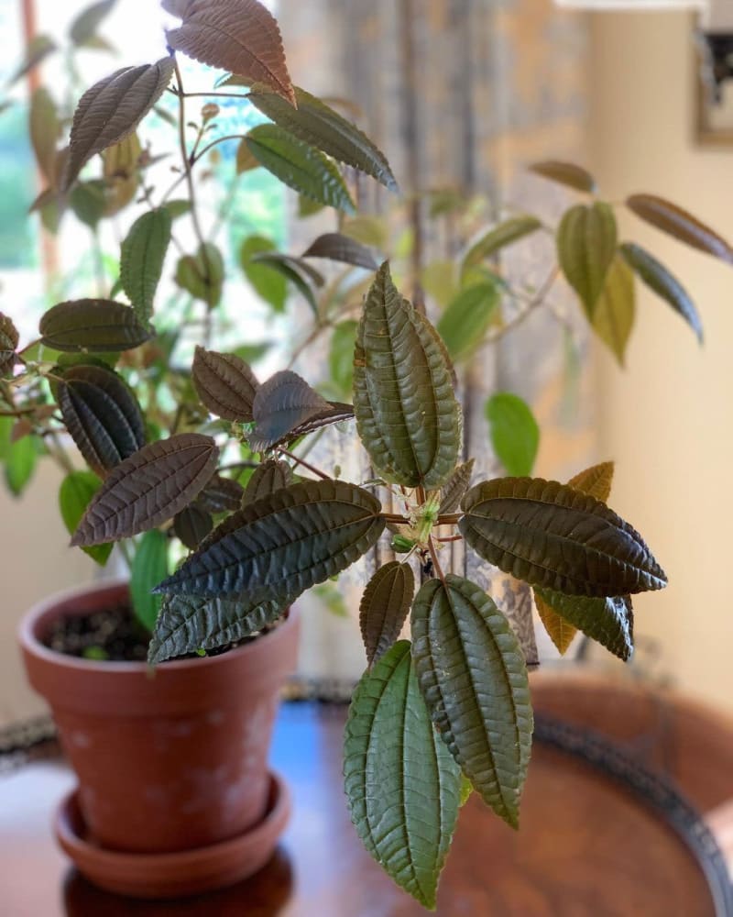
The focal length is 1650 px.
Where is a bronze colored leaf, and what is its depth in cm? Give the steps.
Location: (148, 488)
Opposite edges: (71, 543), (214, 442)
Span in the image = √((214 − 71)² + (543 − 442)²) = 175 px
Actual span ≈ 7.8 cm
Depth = focal length × actual span ÷ span in the image = 1650 × 7.8 ÷ 175 = 73.5 cm
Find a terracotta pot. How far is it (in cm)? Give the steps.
Location: (162, 731)
Opposite edges: (19, 635), (267, 800)
Span in the image = √((267 − 19)² + (800 − 635)²) = 298 px
Actual span ≈ 17.3 cm
Depth = focal length × actual span ÷ span in the image = 1650 × 17.3 ÷ 298 = 95.8 cm
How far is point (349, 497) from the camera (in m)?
0.695
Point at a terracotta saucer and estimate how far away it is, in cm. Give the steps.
Location: (173, 864)
Opposite edges: (74, 862), (276, 845)
Span in the image = √((276 − 74)² + (862 − 845)²) = 203 px
Actual span ≈ 12.0 cm
Depth = focal length × actual span ÷ span in the image = 1650 × 12.0 ÷ 203 = 97.5 cm
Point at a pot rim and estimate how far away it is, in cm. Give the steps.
Location: (121, 668)
Opposite edges: (19, 629), (289, 629)
Span in the image = 289 − 19 = 270 px
Actual span ≈ 16.2 cm
Depth = focal length × actual span ÷ span in the image = 1650 × 16.2 ÷ 270 = 99.0 cm
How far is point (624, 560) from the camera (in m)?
0.671
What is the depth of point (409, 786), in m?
0.698
